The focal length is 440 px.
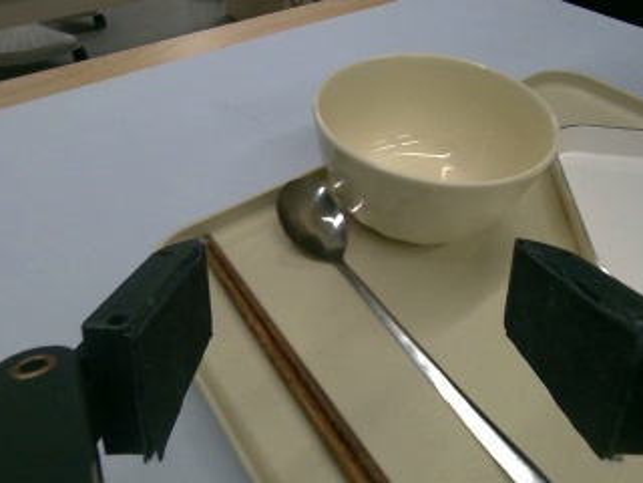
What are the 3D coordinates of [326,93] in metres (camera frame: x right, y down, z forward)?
(0.002, -0.078, 0.231)

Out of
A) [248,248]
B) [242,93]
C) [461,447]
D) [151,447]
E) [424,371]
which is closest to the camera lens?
[151,447]

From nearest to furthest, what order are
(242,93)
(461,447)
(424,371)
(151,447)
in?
(151,447)
(461,447)
(424,371)
(242,93)

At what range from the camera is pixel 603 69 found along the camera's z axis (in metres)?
0.400

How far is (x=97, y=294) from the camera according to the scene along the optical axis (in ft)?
0.708

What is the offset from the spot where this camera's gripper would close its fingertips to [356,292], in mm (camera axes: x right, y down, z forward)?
(10, 18, 106)

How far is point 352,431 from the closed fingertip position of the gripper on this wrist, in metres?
0.088

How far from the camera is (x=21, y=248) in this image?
0.235 meters

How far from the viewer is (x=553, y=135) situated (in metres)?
0.207

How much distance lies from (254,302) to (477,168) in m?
0.157

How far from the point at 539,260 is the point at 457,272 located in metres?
0.144

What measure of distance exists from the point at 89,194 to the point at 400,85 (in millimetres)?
203

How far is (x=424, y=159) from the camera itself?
0.285 metres

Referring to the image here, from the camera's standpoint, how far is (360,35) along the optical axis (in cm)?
43.6

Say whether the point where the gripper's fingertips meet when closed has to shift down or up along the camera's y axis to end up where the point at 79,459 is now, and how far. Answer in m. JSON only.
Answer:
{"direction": "down", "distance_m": 0.017}

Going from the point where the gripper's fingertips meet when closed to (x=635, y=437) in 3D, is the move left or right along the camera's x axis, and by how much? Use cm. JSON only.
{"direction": "right", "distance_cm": 4.2}

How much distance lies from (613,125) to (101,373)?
1.270 ft

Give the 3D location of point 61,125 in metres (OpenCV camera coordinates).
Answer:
(-0.192, -0.085, 0.316)

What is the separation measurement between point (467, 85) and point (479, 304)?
5.07 inches

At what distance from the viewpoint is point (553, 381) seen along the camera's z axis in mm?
84

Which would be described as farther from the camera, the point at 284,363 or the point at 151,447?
the point at 284,363

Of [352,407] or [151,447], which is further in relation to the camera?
[352,407]

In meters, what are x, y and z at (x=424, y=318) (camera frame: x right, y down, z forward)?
(0.050, 0.037, 0.210)

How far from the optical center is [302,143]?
1.010 ft

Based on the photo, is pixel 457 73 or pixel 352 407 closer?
pixel 352 407

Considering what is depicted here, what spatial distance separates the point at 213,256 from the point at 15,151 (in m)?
0.181

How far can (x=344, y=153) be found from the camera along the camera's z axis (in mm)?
193
